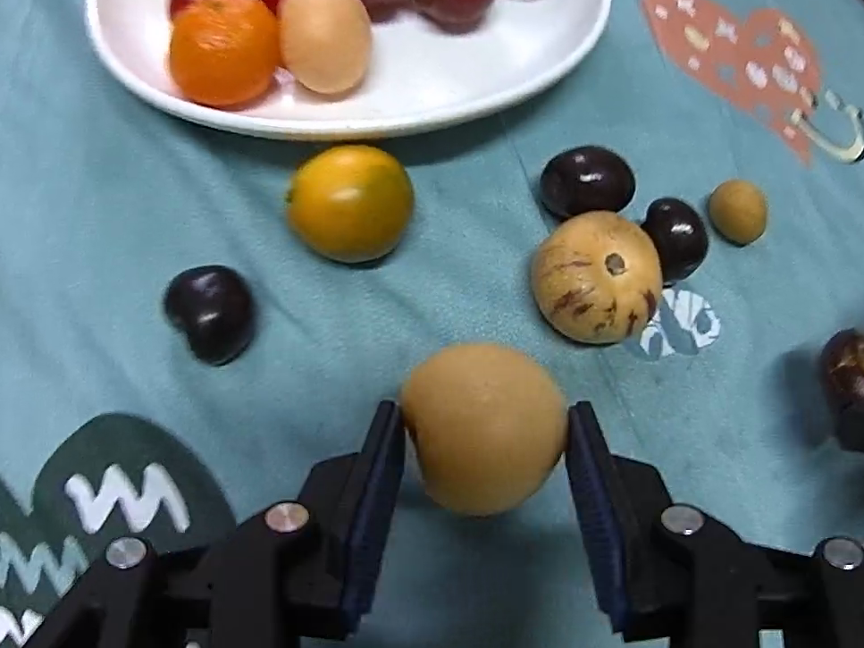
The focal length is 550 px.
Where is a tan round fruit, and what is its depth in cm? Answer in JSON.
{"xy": [482, 426], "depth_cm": 10.7}
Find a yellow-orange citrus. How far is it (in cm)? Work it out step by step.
Pixel: (350, 203)
Edges: (287, 204), (414, 204)
Size in pixels = 414 - 287 = 127 px
Real size ≈ 4.1 cm
Depth = focal length · real size / size in pixels = 550 · 4.1 / 127 = 17.8 cm
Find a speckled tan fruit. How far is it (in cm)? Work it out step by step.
Pixel: (596, 277)
Edges: (568, 219), (626, 339)
Size in pixels = √((626 - 568)² + (339 - 219)²) = 133 px
Real size ≈ 4.4 cm
Depth = focal length · real size / size in pixels = 550 · 4.4 / 133 = 18.2 cm
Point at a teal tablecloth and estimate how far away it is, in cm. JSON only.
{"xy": [36, 208], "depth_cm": 16.1}
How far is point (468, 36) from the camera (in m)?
0.237
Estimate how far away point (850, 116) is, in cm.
30.3
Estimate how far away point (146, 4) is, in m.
0.205
